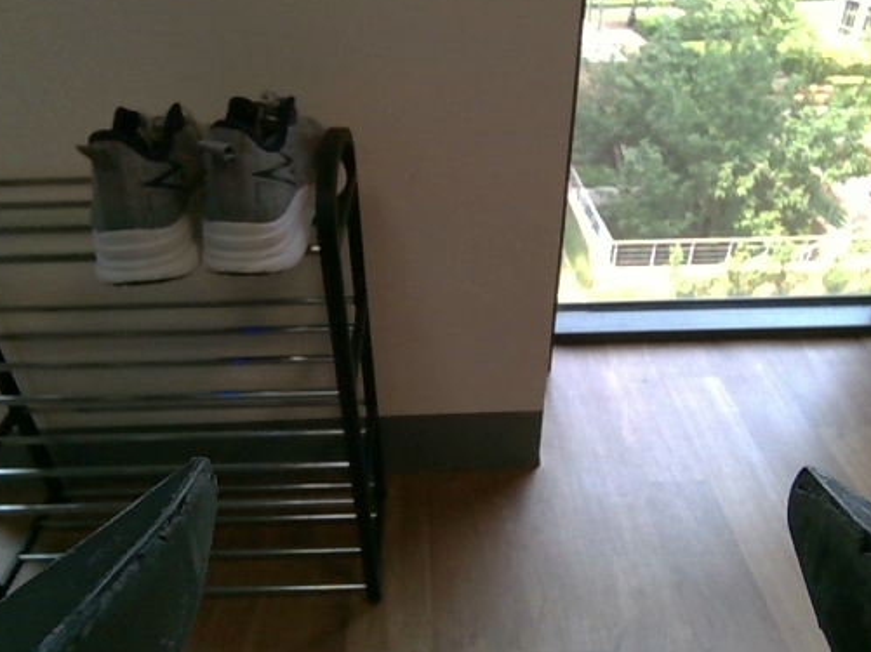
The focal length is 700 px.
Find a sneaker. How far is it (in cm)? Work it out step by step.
Location: (146, 164)
Edges: (136, 114), (149, 280)
Size in the image = √((149 - 136)² + (280 - 114)²) = 167 px
True size ≈ 13.8 cm
Distance from the camera = focal length · true size / size in the image = 700 · 13.8 / 167 = 57.8 cm
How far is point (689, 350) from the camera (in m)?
1.328
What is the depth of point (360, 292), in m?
0.738
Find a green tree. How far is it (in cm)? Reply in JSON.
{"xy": [708, 131], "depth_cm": 121.0}
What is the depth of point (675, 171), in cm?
124.8
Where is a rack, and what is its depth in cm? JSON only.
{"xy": [19, 439], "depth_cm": 84.9}
